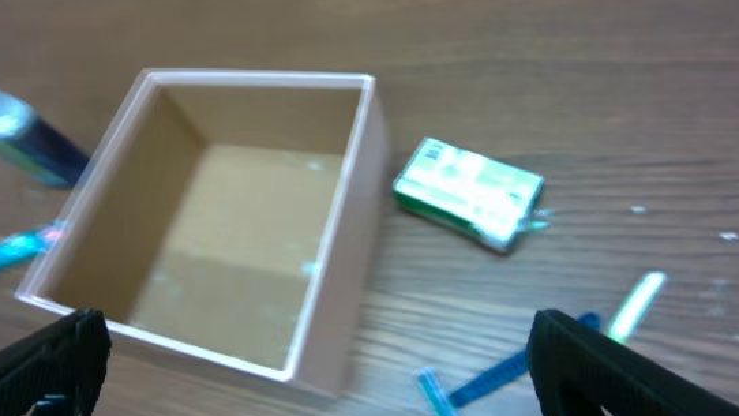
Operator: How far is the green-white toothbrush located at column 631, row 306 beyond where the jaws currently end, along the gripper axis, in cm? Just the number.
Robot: 14.1
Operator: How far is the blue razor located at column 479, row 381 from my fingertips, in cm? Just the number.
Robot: 22.4
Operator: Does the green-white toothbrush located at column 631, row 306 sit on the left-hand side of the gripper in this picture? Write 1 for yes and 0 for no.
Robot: 0
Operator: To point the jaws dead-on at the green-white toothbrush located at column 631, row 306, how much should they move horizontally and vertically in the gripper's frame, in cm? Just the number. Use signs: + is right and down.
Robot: (19.7, 11.5)
